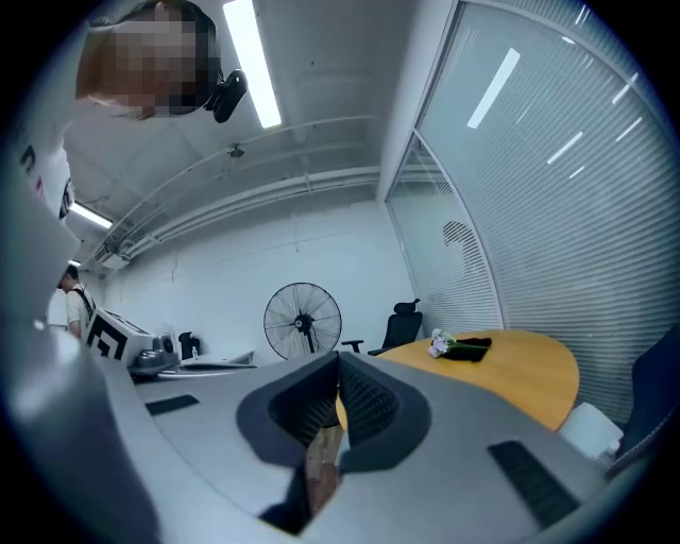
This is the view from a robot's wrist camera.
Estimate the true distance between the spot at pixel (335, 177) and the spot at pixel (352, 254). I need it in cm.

110.6 centimeters

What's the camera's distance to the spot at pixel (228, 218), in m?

2.378 meters

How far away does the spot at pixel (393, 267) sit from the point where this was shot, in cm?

216.4 centimeters

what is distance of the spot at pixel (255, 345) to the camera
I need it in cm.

190.5 centimeters

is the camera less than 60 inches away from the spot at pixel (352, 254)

no

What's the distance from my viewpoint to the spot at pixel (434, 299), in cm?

148.0 centimeters

